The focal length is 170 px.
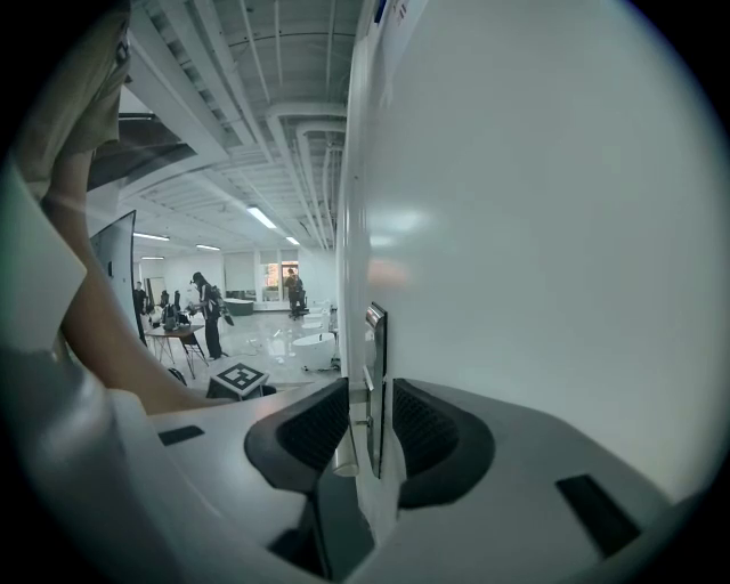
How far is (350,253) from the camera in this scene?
36.0 cm

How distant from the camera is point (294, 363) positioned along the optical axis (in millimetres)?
2665

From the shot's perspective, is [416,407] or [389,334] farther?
[389,334]

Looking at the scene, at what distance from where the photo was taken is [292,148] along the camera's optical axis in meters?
1.11

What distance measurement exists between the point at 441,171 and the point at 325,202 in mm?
2566

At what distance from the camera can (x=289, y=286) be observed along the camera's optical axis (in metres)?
3.94

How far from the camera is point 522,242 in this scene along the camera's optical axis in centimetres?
4.1

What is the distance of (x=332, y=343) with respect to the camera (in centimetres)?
261.8

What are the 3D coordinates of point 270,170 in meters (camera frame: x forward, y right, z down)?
(1.525, -1.095, -1.404)

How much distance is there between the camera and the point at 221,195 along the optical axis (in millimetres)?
1750

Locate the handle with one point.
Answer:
(342, 439)

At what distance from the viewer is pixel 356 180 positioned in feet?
1.03

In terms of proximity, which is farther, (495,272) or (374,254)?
(374,254)

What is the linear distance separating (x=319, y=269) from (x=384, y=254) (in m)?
4.15

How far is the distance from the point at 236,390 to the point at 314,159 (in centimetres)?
185.1

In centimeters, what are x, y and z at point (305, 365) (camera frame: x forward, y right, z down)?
(249.3, -99.2, 109.5)

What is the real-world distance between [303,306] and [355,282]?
13.582 feet
